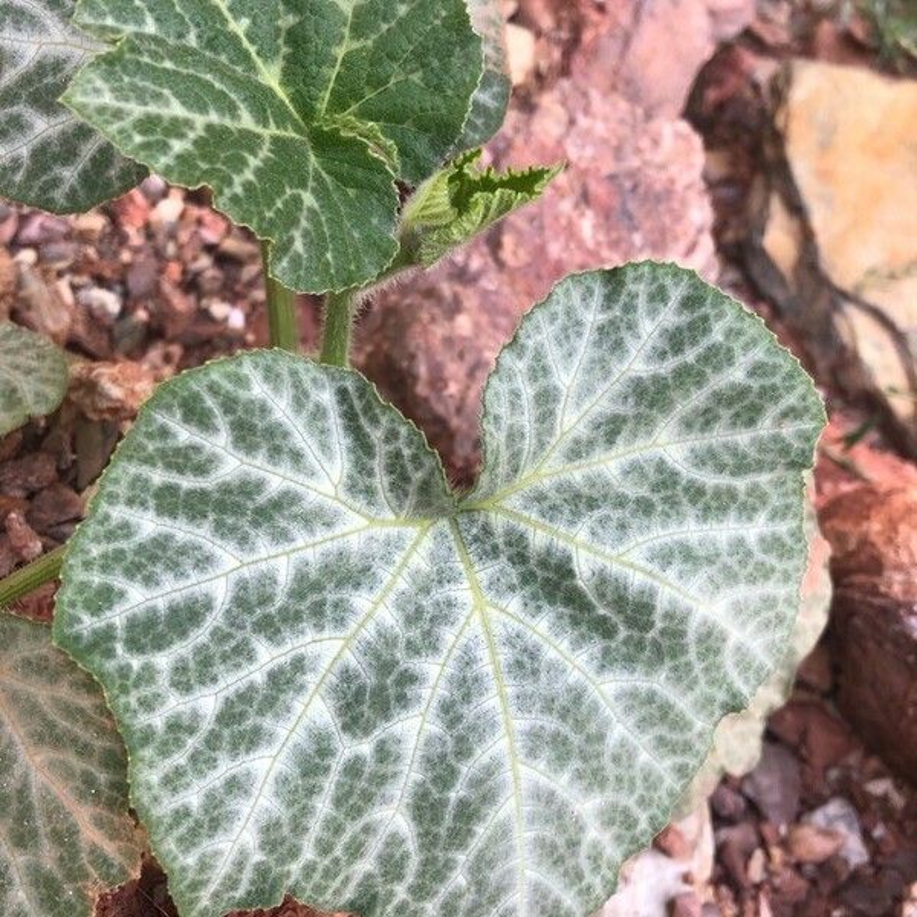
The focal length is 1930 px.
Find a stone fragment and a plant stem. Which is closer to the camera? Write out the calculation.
Stone fragment: pixel (535, 251), depth ≈ 60.3 cm
Plant stem: pixel (280, 309), depth ≈ 52.0 cm
Comparison: 52.0 < 60.3
Answer: plant stem
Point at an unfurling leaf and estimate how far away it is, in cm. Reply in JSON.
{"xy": [465, 205], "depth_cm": 45.3}
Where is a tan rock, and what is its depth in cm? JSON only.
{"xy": [110, 388], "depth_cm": 54.6}
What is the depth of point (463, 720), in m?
0.45
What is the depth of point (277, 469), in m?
0.44
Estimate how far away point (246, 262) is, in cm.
63.1
